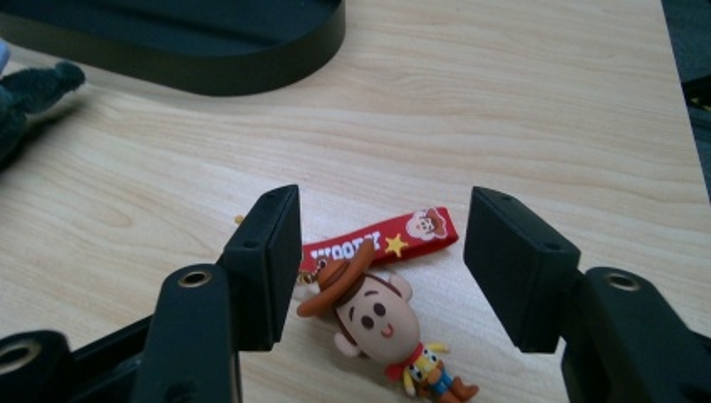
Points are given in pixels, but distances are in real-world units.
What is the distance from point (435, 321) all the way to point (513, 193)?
83 millimetres

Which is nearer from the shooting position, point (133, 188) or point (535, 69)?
point (133, 188)

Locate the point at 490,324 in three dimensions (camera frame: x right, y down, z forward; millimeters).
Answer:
(57, 52, 154)

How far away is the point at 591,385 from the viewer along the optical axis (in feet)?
0.211

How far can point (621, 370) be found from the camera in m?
0.053

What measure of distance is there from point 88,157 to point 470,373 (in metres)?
0.227

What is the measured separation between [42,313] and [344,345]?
13.2 cm

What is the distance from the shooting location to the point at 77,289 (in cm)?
16.2

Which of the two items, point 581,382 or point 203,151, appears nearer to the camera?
point 581,382

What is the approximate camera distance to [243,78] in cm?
22.3

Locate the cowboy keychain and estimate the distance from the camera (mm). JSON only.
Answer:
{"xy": [378, 319], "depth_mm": 132}

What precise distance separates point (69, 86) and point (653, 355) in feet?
0.921

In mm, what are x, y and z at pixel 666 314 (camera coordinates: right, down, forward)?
(52, 19, 60)

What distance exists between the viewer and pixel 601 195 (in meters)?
0.191

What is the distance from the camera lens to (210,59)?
8.29 inches

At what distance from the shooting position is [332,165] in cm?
20.2

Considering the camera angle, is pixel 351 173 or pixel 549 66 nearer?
pixel 351 173

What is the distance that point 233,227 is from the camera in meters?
0.180

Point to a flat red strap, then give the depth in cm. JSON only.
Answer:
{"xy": [386, 244], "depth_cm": 16.6}
